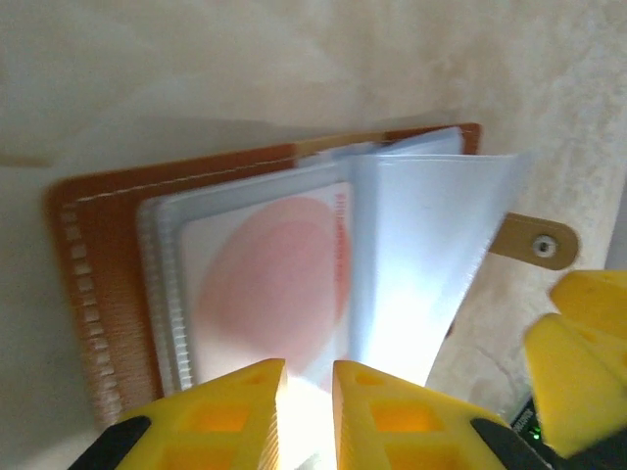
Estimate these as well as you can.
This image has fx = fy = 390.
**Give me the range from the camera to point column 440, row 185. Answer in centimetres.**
Roughly 14.1cm from the viewpoint.

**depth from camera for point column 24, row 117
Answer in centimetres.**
Roughly 6.7cm from the viewpoint.

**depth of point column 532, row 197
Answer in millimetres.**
248mm or so.

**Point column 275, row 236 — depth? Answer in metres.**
0.095m.

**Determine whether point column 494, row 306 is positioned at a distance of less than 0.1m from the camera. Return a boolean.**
False

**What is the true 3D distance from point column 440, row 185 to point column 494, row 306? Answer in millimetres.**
Looks like 145mm.

